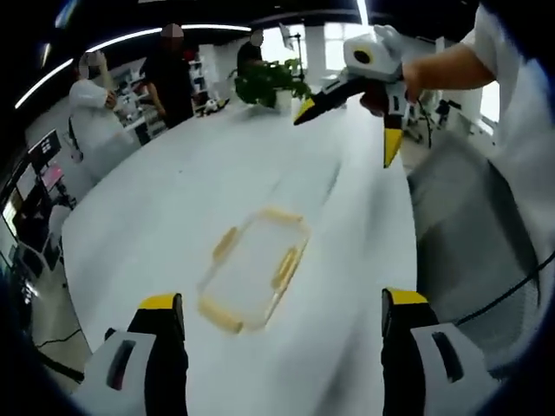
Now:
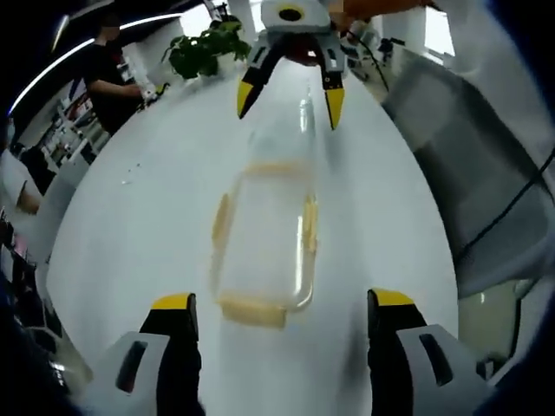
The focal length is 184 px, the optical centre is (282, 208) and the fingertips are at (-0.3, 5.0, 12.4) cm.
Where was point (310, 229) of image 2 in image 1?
[285, 274]
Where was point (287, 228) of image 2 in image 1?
[270, 267]
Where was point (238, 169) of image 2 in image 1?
[255, 209]
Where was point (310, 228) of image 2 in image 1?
[284, 273]
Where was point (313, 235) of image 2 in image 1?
[286, 278]
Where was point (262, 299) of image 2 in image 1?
[229, 310]
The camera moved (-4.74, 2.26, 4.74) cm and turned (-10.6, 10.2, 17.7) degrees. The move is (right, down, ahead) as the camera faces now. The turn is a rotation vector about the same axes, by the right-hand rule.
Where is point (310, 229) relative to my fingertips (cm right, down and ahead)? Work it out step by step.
Same point in image 1: (285, 274)
Lens distortion: small
Corrected for the turn = (285, 274) rotated by (10.6, -10.2, -17.7) degrees = (267, 239)
Disparity in x = 267 − 310 = -43 px
Pixels from centre = 267 − 282 = -15 px
Depth = (focal length × move right − pixels from centre × move ahead) / disparity = (184 × (-4.74) − (-15) × 4.74) / (-43) = (-872.16 − (-71.1)) / (-43) = -801.06 / (-43) = 18.6 cm
Right of the camera = (x − centre x) × depth / focal length = (310 − 282) × 18.6 / 184 = 2.8 cm
Down from the camera = (y − centre y) × depth / focal length = (229 − 208) × 18.6 / 184 = 2.1 cm
From the fingertips = (right, down, depth) − fingertips = (2.8, 2.1, 18.6) − (-0.3, 5.0, 12.4) = (3.1, -2.9, 6.2) cm
Is that point where the fingertips would close? no
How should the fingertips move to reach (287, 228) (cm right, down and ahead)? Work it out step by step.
Same point in image 1: (270, 267)
Lens distortion: small
Corrected for the turn = (270, 267) rotated by (10.6, -10.2, -17.7) degrees = (251, 238)
Disparity in x = 251 − 287 = -36 px
Pixels from centre = 251 − 282 = -31 px
Depth = (focal length × move right − pixels from centre × move ahead) / disparity = (184 × (-4.74) − (-31) × 4.74) / (-36) = (-872.16 − (-146.94)) / (-36) = -725.22 / (-36) = 20.1 cm
Right of the camera = (x − centre x) × depth / focal length = (287 − 282) × 20.1 / 184 = 0.5 cm
Down from the camera = (y − centre y) × depth / focal length = (228 − 208) × 20.1 / 184 = 2.2 cm
From the fingertips = (right, down, depth) − fingertips = (0.5, 2.2, 20.1) − (-0.3, 5.0, 12.4) = (0.8, -2.8, 7.7) cm
Is that point where the fingertips would close? no
